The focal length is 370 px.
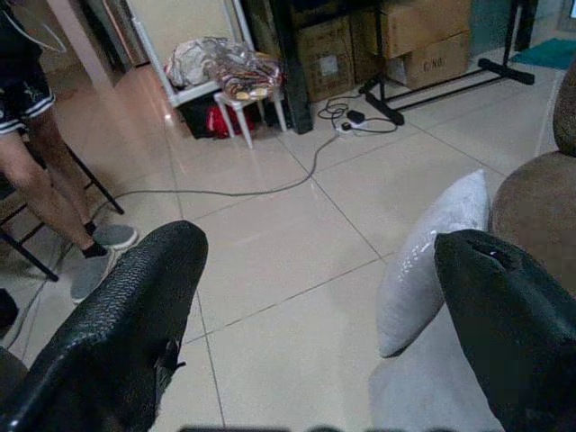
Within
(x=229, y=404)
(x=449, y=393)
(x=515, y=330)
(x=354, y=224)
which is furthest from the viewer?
(x=354, y=224)

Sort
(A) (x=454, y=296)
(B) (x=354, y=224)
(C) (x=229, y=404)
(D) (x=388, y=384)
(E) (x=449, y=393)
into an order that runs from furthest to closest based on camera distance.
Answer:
1. (B) (x=354, y=224)
2. (C) (x=229, y=404)
3. (D) (x=388, y=384)
4. (E) (x=449, y=393)
5. (A) (x=454, y=296)

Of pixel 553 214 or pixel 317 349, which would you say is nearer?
pixel 553 214

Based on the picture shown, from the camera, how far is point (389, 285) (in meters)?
0.809

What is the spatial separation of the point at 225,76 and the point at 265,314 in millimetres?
1147

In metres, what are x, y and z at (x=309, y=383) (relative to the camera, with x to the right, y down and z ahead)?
(0.042, 0.406, 0.871)

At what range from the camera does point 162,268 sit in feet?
0.240

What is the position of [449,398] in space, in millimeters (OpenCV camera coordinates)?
(235, 274, 542)

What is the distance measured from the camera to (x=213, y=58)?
1777 millimetres

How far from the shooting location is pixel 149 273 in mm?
70

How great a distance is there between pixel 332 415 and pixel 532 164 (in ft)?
2.217

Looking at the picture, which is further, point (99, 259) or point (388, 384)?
point (99, 259)

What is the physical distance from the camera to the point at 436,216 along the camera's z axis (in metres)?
0.698

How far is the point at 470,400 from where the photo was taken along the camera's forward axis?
51.0cm

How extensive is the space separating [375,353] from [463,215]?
41.4 centimetres

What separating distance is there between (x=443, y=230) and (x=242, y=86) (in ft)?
4.270

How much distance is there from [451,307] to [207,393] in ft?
3.146

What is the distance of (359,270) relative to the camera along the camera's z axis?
1094mm

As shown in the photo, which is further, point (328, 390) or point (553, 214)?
point (328, 390)

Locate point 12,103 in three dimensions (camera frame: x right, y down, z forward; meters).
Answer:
(-0.848, -0.334, 1.108)

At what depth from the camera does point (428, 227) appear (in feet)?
2.280

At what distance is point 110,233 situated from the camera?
4.869 feet

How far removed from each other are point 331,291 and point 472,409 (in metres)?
0.573
